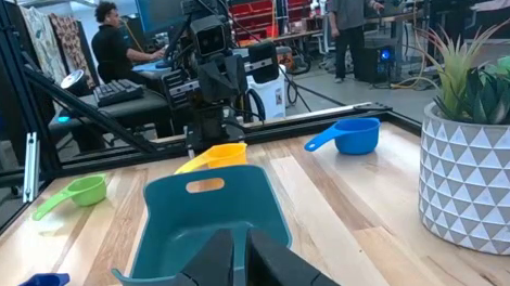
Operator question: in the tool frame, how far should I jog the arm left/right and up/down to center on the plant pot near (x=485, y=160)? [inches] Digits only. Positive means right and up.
+9.1, -1.2
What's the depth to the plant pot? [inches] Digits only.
11.9
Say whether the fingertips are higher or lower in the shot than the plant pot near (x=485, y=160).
lower
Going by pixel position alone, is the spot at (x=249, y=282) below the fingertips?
yes
